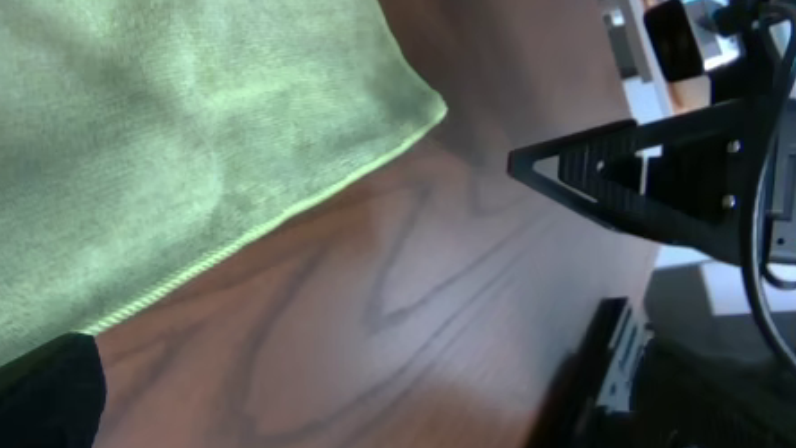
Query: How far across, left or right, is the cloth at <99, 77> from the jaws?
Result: 8.7 cm to the left
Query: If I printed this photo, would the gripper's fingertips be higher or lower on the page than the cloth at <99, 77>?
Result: lower
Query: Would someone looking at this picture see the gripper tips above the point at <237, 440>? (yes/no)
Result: yes
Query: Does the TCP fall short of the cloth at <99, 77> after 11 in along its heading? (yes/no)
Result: no
